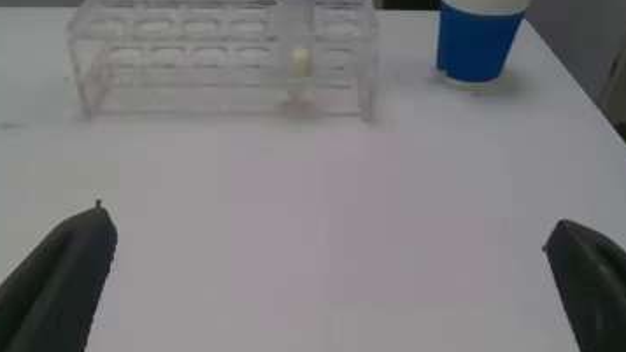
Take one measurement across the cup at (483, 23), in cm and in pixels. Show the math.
True span ≈ 6.3 cm
Opposite edges: (440, 20), (517, 26)
Span in the image = √((517 − 440)² + (26 − 20)²) = 77 px
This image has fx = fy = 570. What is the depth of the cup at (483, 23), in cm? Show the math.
Depth = focal length × true span ÷ span in the image = 570 × 6.3 ÷ 77 = 46.6 cm
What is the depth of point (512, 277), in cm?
33.9
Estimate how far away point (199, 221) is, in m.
0.374
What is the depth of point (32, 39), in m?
0.581
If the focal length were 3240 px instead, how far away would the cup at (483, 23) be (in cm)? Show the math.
Depth = focal length × true span ÷ span in the image = 3240 × 6.3 ÷ 77 = 265.1 cm
